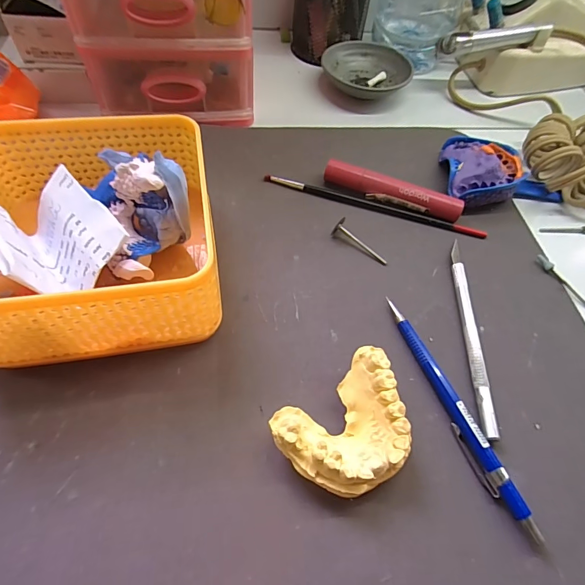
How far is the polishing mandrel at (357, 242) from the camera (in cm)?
26.6
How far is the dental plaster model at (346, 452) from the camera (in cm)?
19.1
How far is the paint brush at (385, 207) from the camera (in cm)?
29.4
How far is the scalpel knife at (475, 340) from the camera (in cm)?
23.8
